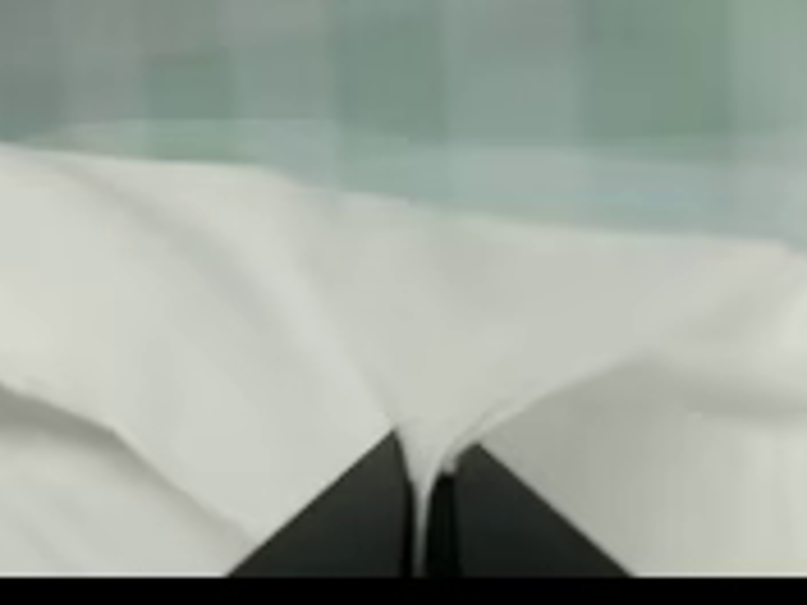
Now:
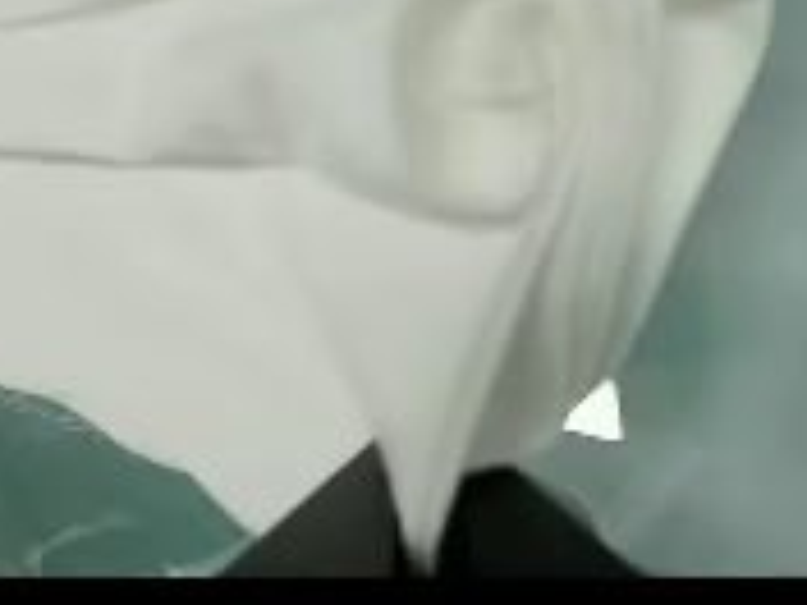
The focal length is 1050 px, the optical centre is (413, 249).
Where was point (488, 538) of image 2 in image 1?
on the gripper
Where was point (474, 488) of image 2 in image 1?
on the gripper
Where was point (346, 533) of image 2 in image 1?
on the gripper
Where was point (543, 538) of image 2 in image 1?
on the gripper
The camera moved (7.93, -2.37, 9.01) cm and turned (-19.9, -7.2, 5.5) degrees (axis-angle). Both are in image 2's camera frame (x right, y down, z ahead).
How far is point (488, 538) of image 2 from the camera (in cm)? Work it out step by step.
Same point in image 1: it moves with the camera, so can't triangulate
Depth ≈ 14.5 cm
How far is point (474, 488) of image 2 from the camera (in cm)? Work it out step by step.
Same point in image 1: it moves with the camera, so can't triangulate
Depth ≈ 16.2 cm
